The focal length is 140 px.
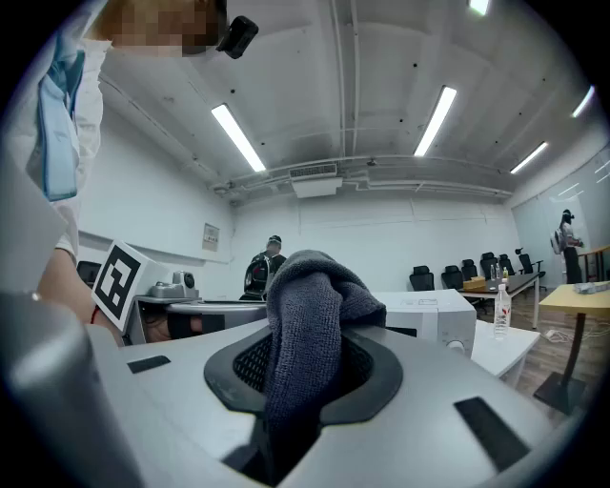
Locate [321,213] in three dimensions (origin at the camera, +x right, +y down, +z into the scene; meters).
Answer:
(0.368, -0.765, 3.191)

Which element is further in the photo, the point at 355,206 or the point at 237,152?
the point at 355,206

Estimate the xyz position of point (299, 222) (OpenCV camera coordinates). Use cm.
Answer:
(-12.7, -55.4, 324.0)

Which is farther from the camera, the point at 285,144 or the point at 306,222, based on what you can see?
the point at 306,222

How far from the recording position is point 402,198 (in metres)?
2.887

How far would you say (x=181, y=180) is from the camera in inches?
79.83

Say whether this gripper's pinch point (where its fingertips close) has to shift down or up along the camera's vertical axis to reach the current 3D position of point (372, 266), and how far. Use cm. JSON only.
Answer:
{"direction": "down", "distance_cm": 34.0}

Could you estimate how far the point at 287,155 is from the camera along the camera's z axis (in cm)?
261.4

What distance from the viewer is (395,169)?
2796 mm

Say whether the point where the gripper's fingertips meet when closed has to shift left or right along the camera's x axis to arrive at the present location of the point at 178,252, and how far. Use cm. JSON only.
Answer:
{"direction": "left", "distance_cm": 219.6}

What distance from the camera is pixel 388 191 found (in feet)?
9.825

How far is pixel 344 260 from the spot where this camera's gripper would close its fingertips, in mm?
2896

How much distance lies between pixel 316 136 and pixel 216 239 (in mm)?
2959

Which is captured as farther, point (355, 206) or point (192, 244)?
point (355, 206)

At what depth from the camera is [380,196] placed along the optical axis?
300.6cm

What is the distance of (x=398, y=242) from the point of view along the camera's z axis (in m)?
2.718

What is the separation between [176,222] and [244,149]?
170.3 centimetres

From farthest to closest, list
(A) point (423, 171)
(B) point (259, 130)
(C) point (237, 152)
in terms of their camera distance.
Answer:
(A) point (423, 171) → (C) point (237, 152) → (B) point (259, 130)

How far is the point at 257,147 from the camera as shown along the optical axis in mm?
2313

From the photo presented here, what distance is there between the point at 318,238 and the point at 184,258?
2.681 meters

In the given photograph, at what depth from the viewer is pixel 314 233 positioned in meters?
3.124

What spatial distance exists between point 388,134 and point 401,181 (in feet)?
3.266

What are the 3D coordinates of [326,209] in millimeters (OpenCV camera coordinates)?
(478, -856, 3191)

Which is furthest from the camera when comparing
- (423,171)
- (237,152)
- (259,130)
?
(423,171)

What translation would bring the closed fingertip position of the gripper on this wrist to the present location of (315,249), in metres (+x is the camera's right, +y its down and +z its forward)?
(0.232, -0.003, 2.937)

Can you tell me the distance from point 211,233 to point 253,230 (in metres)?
0.985

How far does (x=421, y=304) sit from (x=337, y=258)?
2650 millimetres
